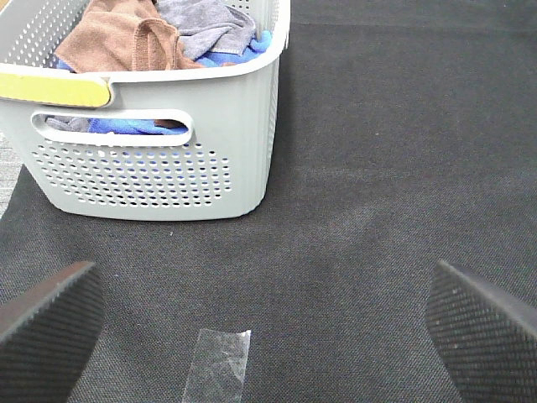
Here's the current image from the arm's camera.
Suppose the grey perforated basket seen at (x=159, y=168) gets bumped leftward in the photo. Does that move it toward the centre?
No.
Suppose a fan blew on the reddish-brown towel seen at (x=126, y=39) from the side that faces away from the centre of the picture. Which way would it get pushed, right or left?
Right.
